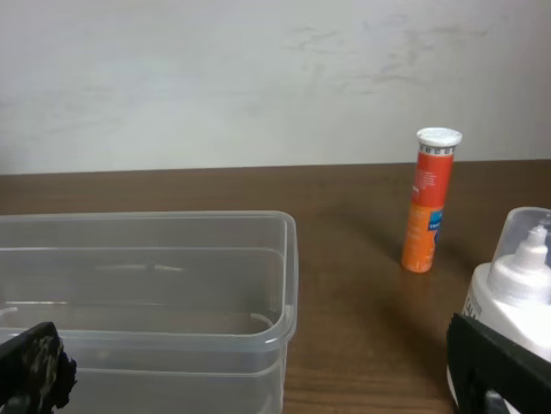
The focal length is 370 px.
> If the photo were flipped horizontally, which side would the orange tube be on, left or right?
Left.
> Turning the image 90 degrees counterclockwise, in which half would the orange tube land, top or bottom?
Top.
